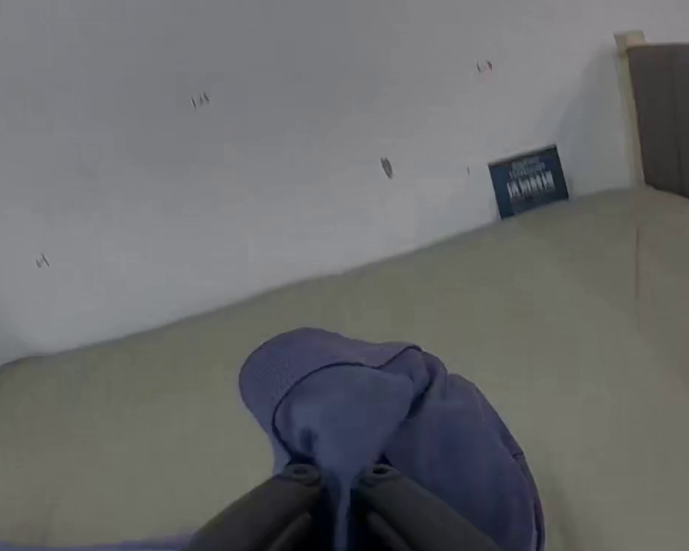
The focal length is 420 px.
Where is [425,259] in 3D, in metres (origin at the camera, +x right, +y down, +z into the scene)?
(0.164, -0.033, 0.850)

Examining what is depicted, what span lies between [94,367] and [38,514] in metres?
0.48

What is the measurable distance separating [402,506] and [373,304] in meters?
0.67

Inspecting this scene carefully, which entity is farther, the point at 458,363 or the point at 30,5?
the point at 30,5

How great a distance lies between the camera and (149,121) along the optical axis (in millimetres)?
854

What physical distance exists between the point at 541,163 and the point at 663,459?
2.480 ft

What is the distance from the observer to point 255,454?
1.618 feet

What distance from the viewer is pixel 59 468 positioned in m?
0.55

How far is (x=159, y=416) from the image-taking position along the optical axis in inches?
24.90

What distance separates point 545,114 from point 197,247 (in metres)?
0.88

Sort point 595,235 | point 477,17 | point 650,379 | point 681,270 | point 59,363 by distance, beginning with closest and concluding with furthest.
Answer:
point 650,379 < point 681,270 < point 595,235 < point 477,17 < point 59,363

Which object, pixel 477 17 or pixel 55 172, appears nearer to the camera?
pixel 477 17

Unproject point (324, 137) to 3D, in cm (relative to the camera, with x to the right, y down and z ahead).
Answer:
(-4.4, -29.8, 87.8)

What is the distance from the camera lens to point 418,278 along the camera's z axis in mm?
788

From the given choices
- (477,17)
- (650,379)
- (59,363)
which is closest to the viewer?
(650,379)

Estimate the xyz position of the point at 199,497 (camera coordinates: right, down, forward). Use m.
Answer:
(-0.173, 0.268, 0.445)

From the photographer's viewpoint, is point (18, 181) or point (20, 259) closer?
point (18, 181)

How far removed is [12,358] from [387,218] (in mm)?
1331

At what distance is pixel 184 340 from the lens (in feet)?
2.86

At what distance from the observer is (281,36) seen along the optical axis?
30.96 inches

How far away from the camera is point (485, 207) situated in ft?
3.08

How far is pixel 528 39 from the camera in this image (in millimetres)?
776

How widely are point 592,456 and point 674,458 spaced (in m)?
0.08
